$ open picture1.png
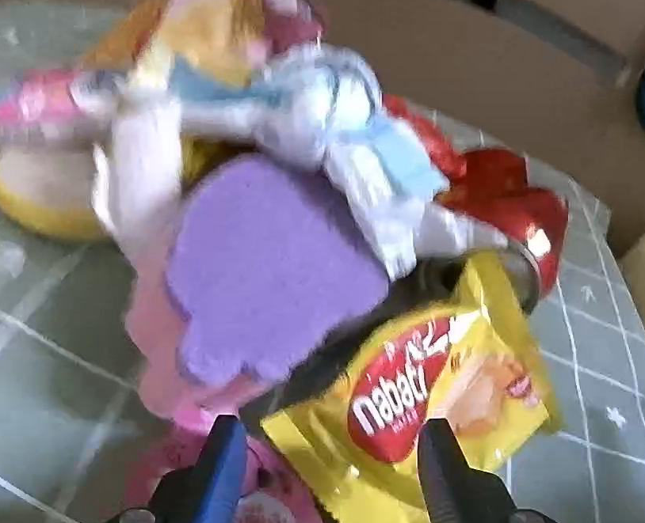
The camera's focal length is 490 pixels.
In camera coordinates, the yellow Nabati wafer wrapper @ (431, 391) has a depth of 13.6cm.
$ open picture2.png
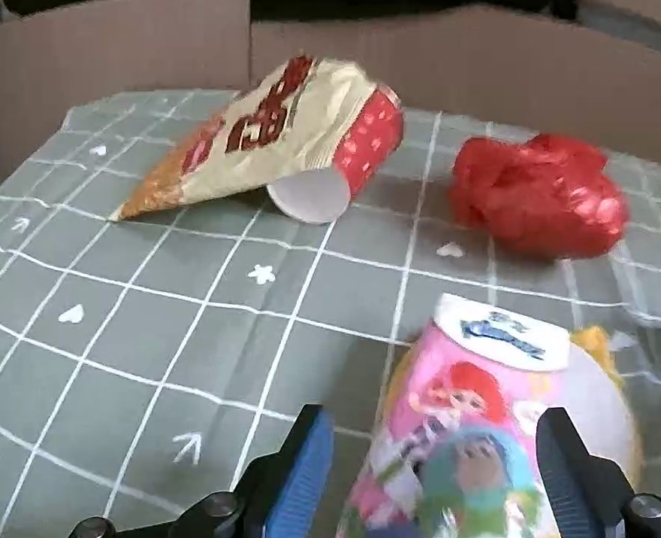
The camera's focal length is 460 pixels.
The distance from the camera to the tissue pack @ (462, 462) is 12.5cm.
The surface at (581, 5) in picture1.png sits 34.5cm from the camera.
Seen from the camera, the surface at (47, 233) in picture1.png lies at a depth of 17.1cm.
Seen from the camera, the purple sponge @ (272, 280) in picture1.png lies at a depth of 12.7cm.
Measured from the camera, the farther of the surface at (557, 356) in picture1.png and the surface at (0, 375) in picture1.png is the surface at (557, 356) in picture1.png.
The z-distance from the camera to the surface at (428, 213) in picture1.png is 16.7cm.
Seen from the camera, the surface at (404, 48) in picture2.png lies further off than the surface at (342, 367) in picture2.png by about 17.4cm.
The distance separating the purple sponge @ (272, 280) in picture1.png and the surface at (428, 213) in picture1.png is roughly 6.7cm.
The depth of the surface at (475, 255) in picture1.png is 17.4cm.
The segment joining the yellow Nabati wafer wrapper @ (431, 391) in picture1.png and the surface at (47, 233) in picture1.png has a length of 15.3cm.
